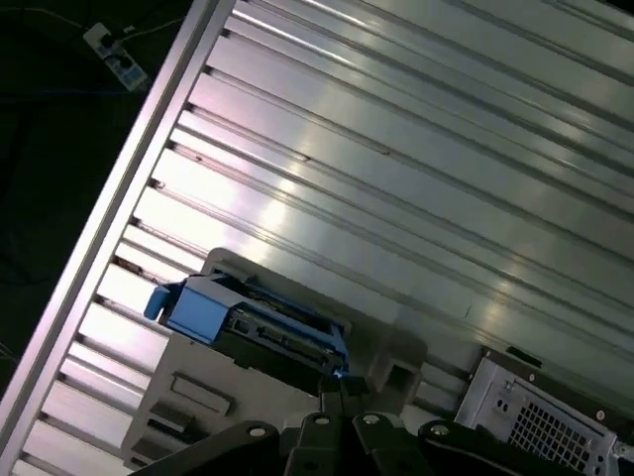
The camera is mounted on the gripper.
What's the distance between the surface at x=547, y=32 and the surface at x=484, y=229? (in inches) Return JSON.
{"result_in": 7.9}
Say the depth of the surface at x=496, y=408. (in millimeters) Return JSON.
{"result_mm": 324}
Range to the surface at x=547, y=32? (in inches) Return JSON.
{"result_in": 14.7}
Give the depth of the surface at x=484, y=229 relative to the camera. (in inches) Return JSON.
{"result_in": 14.4}
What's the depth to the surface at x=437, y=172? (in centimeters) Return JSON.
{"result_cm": 37.2}
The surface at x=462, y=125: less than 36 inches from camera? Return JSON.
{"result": true}
